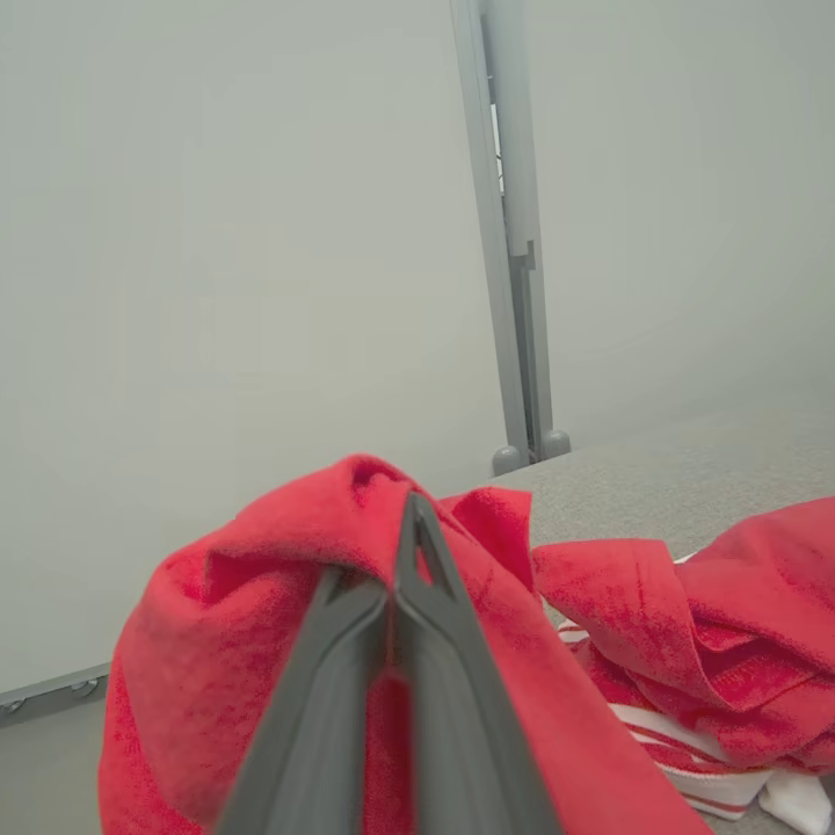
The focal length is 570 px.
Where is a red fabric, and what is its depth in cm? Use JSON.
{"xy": [814, 641], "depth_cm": 20.5}
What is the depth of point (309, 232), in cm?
64.4
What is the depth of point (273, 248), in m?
0.644
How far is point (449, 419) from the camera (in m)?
0.781
